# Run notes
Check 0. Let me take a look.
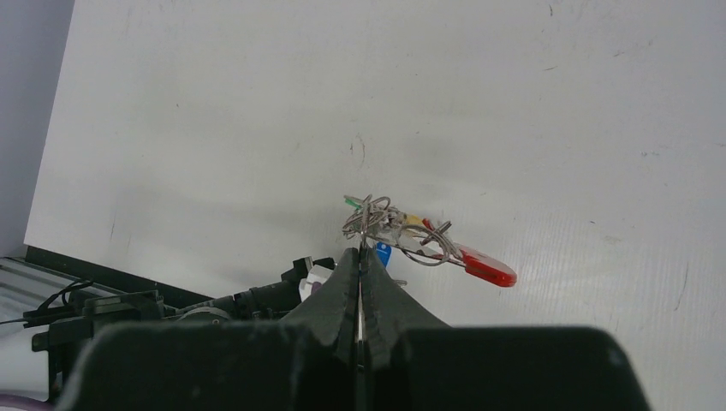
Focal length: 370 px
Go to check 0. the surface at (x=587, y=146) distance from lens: 0.392 metres
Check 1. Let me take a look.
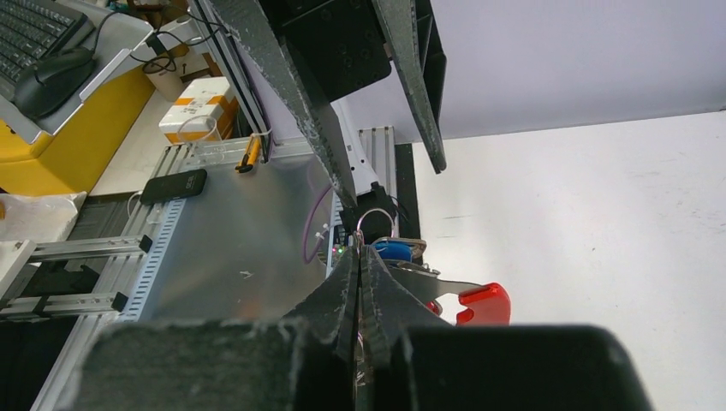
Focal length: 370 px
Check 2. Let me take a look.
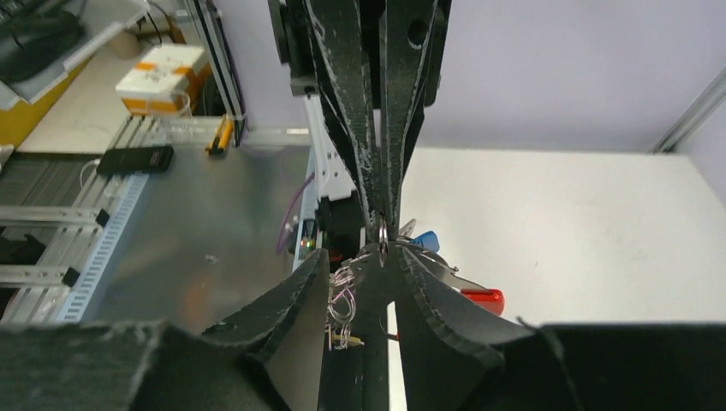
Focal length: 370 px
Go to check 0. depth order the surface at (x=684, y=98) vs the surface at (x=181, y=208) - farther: the surface at (x=181, y=208)
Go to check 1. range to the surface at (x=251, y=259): 0.686 metres
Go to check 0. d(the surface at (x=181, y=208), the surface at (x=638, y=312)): 0.591 metres
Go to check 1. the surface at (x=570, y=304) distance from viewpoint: 0.541 metres
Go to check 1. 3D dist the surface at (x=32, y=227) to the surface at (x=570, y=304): 2.543 metres
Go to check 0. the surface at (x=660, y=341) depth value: 0.357 metres
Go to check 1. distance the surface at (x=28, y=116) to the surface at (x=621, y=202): 0.865 metres
